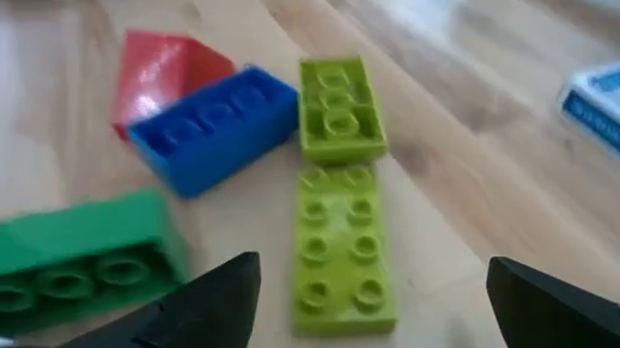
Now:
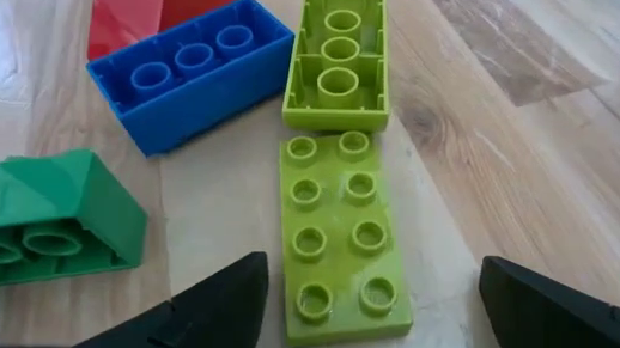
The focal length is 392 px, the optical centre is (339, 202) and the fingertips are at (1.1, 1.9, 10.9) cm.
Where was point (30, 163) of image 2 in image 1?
[98, 205]
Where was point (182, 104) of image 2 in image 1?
[212, 151]
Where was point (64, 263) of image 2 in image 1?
[124, 292]
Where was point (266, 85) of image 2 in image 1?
[278, 132]
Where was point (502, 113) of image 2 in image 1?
[466, 141]
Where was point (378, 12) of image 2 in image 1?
[361, 72]
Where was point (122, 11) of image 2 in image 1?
[147, 83]
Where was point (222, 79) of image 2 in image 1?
[243, 129]
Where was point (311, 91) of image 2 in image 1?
[318, 134]
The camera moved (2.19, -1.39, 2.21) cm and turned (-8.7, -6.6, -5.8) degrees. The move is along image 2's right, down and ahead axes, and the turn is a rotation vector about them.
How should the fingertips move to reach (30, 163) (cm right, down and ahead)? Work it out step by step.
Match in image 1: (98, 205)
Lens distortion: small
With the camera's turn undone = (98, 205) rotated by (8.7, 6.6, 5.8) degrees = (157, 126)
Disparity in x = 157 - 30 = 127 px
Pixels from centre = 157 - 339 = -182 px
Depth = (focal length * move right - pixels from centre * move ahead) / disparity = (392 * 2.19 - (-182) * 2.21) / 127 = (858.48 - (-402.22)) / 127 = 1260.7 / 127 = 9.9 cm
Right of the camera = (x - centre x) * depth / focal length = (30 - 339) * 9.9 / 392 = -7.8 cm
Down from the camera = (y - centre y) * depth / focal length = (163 - 202) * 9.9 / 392 = -1.0 cm
From the fingertips = (right, down, depth) - fingertips = (-7.8, -1.0, 9.9) - (1.1, 1.9, 10.9) = (-8.9, -2.9, -1.0) cm
Is that point where the fingertips would close? no
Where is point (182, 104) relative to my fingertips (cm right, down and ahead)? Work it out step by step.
Match in image 1: (212, 151)
Lens distortion: small
With the camera's turn undone = (212, 151) rotated by (8.7, 6.6, 5.8) degrees = (266, 81)
Disparity in x = 266 - 182 = 84 px
Pixels from centre = 266 - 339 = -73 px
Depth = (focal length * move right - pixels from centre * move ahead) / disparity = (392 * 2.19 - (-73) * 2.21) / 84 = (858.48 - (-161.33)) / 84 = 1019.81 / 84 = 12.1 cm
Right of the camera = (x - centre x) * depth / focal length = (182 - 339) * 12.1 / 392 = -4.8 cm
Down from the camera = (y - centre y) * depth / focal length = (104 - 202) * 12.1 / 392 = -3.0 cm
From the fingertips = (right, down, depth) - fingertips = (-4.8, -3.0, 12.1) - (1.1, 1.9, 10.9) = (-5.9, -4.9, 1.2) cm
Is that point where the fingertips would close? no
